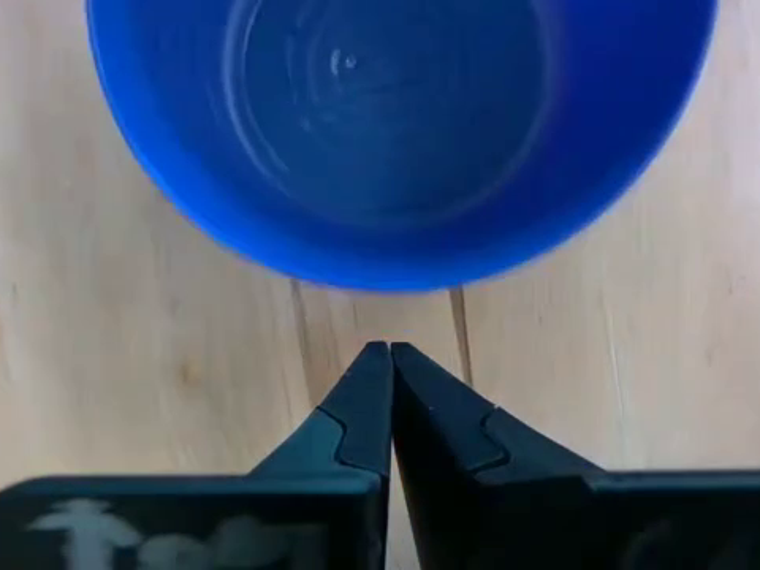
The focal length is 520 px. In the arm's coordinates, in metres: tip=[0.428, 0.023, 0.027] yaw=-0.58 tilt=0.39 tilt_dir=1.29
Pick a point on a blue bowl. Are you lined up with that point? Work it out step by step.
Blue bowl: at (390, 141)
Going straight down, the gripper lands at: (402, 352)
Gap right in the picture ≈ -0.003 m
Gap up in the picture ≈ 0.058 m
Picture right, in the arm's axes = (cos(yaw), sin(yaw)) = (cos(-0.58), sin(-0.58)) = (0.836, -0.548)
Picture up, in the arm's axes = (-sin(yaw), cos(yaw)) = (0.548, 0.836)
Move = gap right · picture right + gap up · picture up = -0.003 · (0.836, -0.548) + 0.058 · (0.548, 0.836) = (0.029, 0.050) m
Goal = tip + move = (0.428, 0.023) + (0.029, 0.050) = (0.457, 0.073) m
Length of the move = √(0.029² + 0.050²) = 0.058 m
Lined up (within 0.02 m)? 0.058 ≥ 0.02, so no
